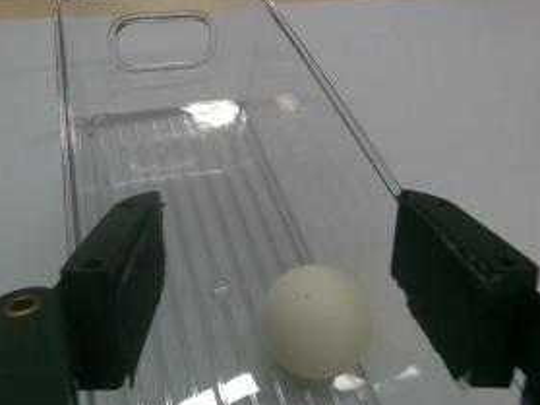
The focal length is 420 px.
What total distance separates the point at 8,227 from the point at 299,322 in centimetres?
14.2

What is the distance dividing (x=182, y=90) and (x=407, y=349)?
0.18m

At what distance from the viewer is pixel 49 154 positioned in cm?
21.9

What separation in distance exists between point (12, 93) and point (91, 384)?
9.19 inches

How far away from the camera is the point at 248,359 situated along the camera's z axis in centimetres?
17.0

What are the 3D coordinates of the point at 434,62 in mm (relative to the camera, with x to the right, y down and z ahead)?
(125, -106, 328)

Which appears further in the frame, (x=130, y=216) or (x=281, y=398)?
(x=281, y=398)

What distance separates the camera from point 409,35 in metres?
0.35

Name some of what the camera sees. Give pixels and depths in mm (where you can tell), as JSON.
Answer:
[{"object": "clear plastic bin", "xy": [93, 109]}, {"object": "white ball", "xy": [316, 318], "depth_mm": 147}]

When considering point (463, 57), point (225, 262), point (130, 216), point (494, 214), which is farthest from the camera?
point (463, 57)

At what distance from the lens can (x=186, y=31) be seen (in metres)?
0.22

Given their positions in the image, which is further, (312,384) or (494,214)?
(494,214)

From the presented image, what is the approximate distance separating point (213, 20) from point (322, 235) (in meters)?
0.13

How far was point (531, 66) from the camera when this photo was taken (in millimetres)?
345

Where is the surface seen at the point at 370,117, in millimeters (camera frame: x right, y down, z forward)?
(64, -55, 277)

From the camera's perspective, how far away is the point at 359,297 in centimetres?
15.5

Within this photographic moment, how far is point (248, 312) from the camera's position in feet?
0.60

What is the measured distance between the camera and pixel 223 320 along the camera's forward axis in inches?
7.02
